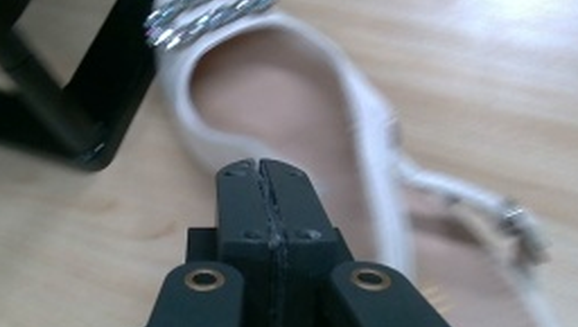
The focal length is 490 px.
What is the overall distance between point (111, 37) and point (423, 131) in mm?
169

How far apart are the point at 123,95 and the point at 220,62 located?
54mm

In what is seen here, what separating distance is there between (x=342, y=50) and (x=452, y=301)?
0.131 metres

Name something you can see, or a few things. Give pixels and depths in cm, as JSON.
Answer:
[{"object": "sandal", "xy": [272, 93], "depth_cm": 23.4}]

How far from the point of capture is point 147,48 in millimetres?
256

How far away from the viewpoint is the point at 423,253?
0.208 meters

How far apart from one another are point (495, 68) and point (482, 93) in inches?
0.63

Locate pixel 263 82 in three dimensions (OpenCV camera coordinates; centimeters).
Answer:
(-1.3, -3.9, 23.5)

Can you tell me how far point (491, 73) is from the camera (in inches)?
9.68

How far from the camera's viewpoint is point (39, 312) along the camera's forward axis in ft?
0.669

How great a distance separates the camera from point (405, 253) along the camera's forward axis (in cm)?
19.1

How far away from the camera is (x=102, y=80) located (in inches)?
9.74

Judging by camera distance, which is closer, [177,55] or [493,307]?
[493,307]

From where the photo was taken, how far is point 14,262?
215 mm

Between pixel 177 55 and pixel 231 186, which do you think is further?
pixel 177 55

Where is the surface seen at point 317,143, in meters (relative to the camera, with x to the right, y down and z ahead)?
(0.012, -0.009, 0.226)

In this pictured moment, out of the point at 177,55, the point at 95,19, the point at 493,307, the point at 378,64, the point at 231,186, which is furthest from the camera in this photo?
the point at 95,19

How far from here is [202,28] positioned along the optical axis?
0.218 meters
